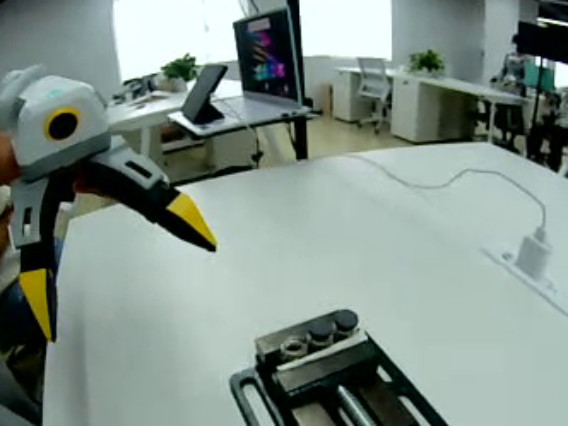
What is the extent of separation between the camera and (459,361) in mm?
290

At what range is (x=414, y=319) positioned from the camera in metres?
0.347

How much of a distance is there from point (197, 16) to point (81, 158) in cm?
439.2

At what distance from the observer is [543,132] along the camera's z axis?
3120 millimetres

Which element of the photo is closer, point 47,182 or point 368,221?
point 47,182

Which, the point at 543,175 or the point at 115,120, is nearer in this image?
the point at 543,175

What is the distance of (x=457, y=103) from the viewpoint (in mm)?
3662

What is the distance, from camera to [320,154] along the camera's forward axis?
3360 mm

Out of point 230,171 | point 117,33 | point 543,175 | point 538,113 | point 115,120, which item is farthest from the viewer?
point 117,33

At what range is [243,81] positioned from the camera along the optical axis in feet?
3.335

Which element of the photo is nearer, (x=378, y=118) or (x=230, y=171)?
(x=230, y=171)

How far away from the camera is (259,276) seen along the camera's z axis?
42.2 centimetres

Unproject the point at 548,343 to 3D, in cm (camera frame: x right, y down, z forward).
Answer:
(28.8, 12.2, 29.8)

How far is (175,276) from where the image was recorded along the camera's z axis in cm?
43.1

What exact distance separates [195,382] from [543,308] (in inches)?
15.70

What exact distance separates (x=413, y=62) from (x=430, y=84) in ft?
2.274

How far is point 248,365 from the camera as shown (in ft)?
0.984

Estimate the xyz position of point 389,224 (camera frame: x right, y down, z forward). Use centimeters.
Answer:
(15.7, 1.5, 52.9)

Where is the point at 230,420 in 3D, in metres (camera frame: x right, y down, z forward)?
(-0.042, 0.159, 0.247)

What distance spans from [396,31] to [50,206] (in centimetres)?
553.3

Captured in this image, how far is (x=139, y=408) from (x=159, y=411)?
2.0cm

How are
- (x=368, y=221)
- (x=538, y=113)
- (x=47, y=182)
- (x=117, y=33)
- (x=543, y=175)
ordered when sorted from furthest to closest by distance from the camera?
(x=117, y=33), (x=538, y=113), (x=543, y=175), (x=368, y=221), (x=47, y=182)

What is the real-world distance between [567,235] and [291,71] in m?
0.650
